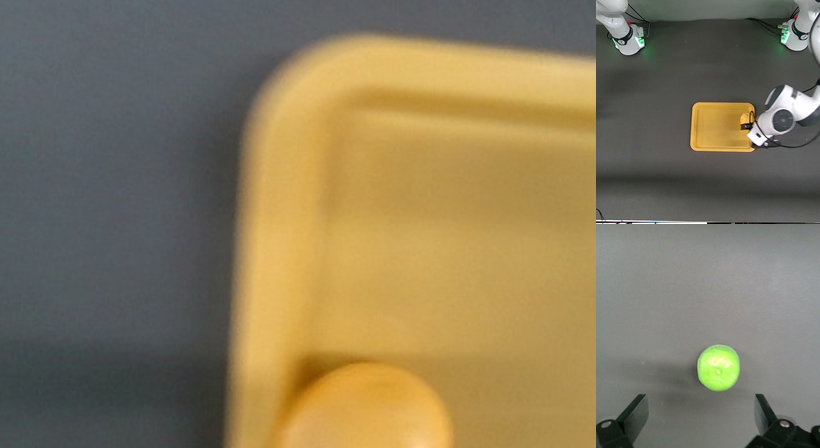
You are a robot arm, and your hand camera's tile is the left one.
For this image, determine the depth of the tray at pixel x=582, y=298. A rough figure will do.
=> Around 258 mm.
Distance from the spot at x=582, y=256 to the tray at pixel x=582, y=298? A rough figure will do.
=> Around 17 mm.
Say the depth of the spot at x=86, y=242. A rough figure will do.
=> Around 247 mm.
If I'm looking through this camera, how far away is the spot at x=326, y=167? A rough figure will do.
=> Around 236 mm.
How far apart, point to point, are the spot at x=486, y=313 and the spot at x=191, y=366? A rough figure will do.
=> Around 117 mm.
